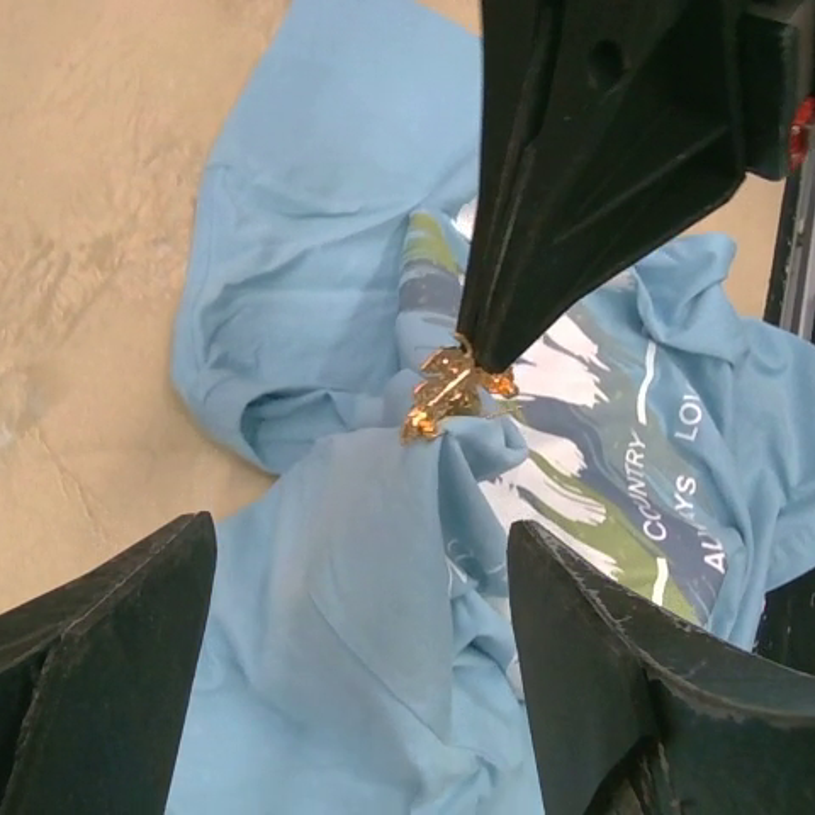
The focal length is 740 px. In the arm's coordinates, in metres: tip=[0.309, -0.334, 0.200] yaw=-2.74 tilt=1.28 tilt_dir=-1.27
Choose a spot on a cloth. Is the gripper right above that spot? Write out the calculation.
Cloth: pixel (354, 713)
Spot straight below the gripper: (254, 631)
Error right in the picture ≈ 0.037 m
Error up in the picture ≈ -0.030 m
Picture right, in the arm's axes = (cos(yaw), sin(yaw)) = (cos(-2.74), sin(-2.74)) = (-0.920, -0.391)
Picture up, in the arm's axes = (-sin(yaw), cos(yaw)) = (0.391, -0.920)
Move = error right × picture right + error up × picture up = 0.037 × (-0.920, -0.391) + (-0.030) × (0.391, -0.920) = (-0.046, 0.013) m
New position = tip + move = (0.309, -0.334) + (-0.046, 0.013) = (0.263, -0.321) m
Distance to move = √((-0.046)² + 0.013²) = 0.048 m
Lined up (within 0.02 m)? 0.048 ≥ 0.02, so no
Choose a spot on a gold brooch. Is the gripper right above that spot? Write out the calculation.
Gold brooch: pixel (454, 382)
Spot straight below the gripper: (254, 631)
Error right in the picture ≈ 0.029 m
Error up in the picture ≈ 0.047 m
Picture right, in the arm's axes = (cos(yaw), sin(yaw)) = (cos(-2.74), sin(-2.74)) = (-0.920, -0.391)
Picture up, in the arm's axes = (-sin(yaw), cos(yaw)) = (0.391, -0.920)
Move = error right × picture right + error up × picture up = 0.029 × (-0.920, -0.391) + 0.047 × (0.391, -0.920) = (-0.008, -0.055) m
New position = tip + move = (0.309, -0.334) + (-0.008, -0.055) = (0.301, -0.389) m
Distance to move = √((-0.008)² + (-0.055)²) = 0.056 m
Lined up (within 0.02 m)? 0.056 ≥ 0.02, so no
